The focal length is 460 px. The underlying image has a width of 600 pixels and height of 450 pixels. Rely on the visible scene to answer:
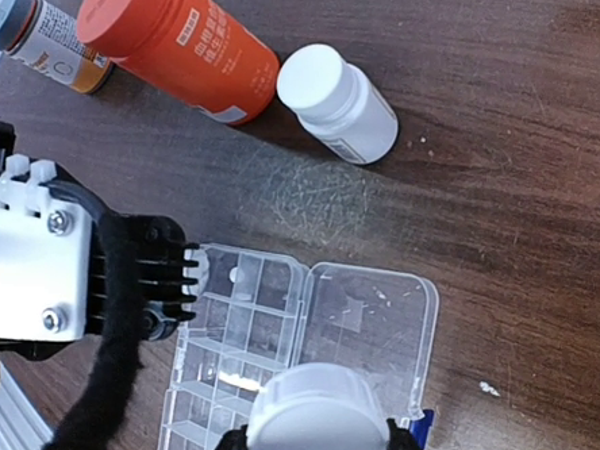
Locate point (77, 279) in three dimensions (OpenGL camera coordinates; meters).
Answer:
(-0.057, -0.014, -0.108)

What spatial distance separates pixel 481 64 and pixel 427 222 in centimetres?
7.9

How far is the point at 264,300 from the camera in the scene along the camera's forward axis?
0.228 m

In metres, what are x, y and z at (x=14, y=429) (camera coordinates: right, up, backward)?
(-0.263, -0.190, -0.338)

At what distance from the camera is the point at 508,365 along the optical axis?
0.535 feet

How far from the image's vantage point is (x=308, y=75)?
0.550 feet

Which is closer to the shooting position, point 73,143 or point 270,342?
point 270,342

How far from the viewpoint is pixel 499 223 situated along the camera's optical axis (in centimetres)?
17.7

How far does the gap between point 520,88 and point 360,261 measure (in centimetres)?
10.7

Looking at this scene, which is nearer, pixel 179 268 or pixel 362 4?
pixel 179 268

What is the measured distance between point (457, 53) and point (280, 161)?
0.350 ft

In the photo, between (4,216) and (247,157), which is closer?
(4,216)

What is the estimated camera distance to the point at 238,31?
218 millimetres

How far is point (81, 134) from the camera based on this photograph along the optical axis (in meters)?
0.360

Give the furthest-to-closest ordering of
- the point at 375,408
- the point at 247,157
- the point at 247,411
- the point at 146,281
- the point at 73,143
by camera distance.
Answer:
the point at 73,143 → the point at 247,157 → the point at 247,411 → the point at 146,281 → the point at 375,408

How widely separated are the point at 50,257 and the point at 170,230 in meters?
0.034

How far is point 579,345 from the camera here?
0.150 metres

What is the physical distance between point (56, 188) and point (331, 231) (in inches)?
5.27

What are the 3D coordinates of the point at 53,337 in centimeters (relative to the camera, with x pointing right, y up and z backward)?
(-6.6, -3.1, -10.9)

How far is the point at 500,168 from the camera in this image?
18.1cm

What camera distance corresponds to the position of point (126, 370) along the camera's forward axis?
67 millimetres

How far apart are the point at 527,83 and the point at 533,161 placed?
0.037 m

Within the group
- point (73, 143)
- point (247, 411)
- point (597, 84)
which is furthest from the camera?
point (73, 143)
